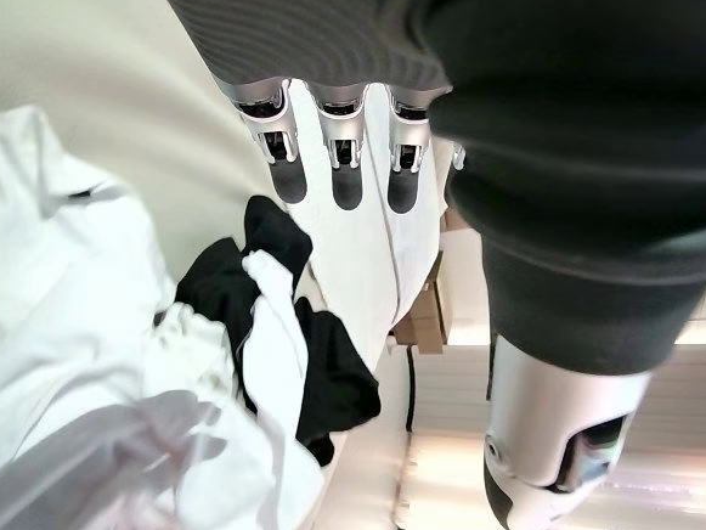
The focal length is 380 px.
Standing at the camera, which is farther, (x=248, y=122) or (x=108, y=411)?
(x=108, y=411)

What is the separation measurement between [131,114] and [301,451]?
323mm

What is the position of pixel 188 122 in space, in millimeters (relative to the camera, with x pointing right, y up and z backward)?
(-156, 136, -384)

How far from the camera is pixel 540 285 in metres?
0.060

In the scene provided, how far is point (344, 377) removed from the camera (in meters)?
0.420

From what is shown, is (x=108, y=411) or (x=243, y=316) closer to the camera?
(x=108, y=411)

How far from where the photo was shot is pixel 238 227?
0.438 meters

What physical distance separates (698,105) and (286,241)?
17.10 inches

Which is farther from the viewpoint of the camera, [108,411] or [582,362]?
[108,411]

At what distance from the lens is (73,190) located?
11.29 inches

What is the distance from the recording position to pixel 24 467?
0.717ft

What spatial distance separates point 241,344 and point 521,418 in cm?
29.6

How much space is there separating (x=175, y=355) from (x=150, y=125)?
19.9 centimetres

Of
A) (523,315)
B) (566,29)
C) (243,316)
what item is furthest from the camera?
(243,316)

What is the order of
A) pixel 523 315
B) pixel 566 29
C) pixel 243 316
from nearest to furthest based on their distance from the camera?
pixel 566 29 → pixel 523 315 → pixel 243 316

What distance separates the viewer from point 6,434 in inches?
8.76

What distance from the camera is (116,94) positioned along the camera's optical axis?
319 millimetres

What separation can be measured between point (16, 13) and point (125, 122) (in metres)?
0.087

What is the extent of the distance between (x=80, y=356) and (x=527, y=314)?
295 millimetres

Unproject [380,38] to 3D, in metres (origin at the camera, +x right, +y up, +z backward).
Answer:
(0.005, 0.039, -0.068)

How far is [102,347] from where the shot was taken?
0.274 meters

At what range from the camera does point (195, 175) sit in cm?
38.7

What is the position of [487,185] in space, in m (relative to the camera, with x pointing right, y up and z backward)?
(0.022, 0.013, -0.061)
